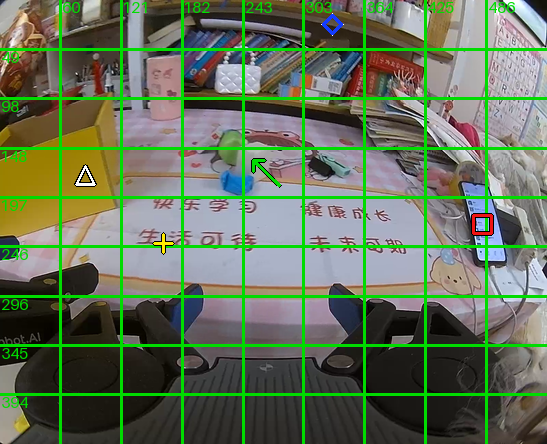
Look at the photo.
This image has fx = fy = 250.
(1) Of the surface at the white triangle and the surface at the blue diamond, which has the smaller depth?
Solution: The surface at the white triangle.
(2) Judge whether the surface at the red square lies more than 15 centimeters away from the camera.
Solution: Yes.
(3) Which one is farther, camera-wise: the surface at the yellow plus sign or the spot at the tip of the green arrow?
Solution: The spot at the tip of the green arrow.
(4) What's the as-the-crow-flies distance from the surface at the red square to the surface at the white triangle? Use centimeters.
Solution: 58.3 centimeters.
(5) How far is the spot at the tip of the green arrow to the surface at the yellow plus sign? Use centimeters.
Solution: 16.5 centimeters.
